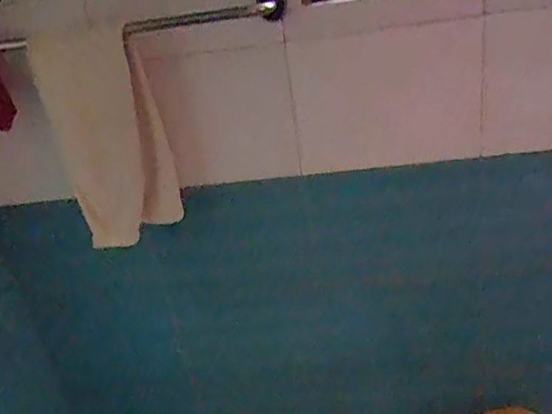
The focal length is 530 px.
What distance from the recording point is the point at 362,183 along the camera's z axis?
99.2cm

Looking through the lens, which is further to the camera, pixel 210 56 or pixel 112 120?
pixel 210 56

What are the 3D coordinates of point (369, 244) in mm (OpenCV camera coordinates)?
(181, 72, 1033)

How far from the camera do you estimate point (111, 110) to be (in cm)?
90.6

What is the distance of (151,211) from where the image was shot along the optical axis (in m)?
1.000

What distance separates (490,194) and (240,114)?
1.616 feet

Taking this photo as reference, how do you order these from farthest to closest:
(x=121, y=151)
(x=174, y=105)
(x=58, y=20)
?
(x=174, y=105), (x=121, y=151), (x=58, y=20)

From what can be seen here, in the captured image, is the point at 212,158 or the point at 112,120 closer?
the point at 112,120

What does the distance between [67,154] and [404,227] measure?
633 millimetres

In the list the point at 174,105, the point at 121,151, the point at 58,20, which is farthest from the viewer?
the point at 174,105

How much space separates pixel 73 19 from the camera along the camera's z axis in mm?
842

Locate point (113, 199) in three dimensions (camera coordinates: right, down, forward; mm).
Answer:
(-295, -14, 971)

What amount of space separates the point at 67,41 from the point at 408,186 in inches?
24.61

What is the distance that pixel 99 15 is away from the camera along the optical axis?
0.830m

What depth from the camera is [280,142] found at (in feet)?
3.470

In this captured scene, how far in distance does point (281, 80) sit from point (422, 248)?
0.435 metres

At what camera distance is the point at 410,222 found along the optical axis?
1014 mm

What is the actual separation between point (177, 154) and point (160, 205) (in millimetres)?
210

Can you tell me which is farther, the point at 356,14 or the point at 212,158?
the point at 212,158

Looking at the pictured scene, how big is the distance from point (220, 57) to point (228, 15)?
0.301ft

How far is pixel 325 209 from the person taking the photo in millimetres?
1027

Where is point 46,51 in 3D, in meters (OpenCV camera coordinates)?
(-0.369, -0.251, 0.861)

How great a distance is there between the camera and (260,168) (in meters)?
1.130
